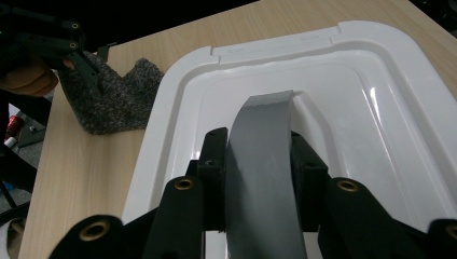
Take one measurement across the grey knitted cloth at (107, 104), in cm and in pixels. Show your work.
Actual size ≈ 9.0 cm
Endpoints: (104, 133), (111, 68)
Size in pixels = √((111 − 104)² + (133 − 68)²) = 65 px
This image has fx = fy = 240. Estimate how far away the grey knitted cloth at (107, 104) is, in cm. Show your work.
Distance from the camera = focal length × actual size ÷ size in pixels = 240 × 9.0 ÷ 65 = 33.2 cm
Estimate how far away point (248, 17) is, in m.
0.415
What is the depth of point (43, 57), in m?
0.231
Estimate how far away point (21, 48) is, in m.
0.211
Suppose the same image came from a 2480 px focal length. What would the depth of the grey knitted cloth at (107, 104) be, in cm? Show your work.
Distance from the camera = focal length × actual size ÷ size in pixels = 2480 × 9.0 ÷ 65 = 343.4 cm
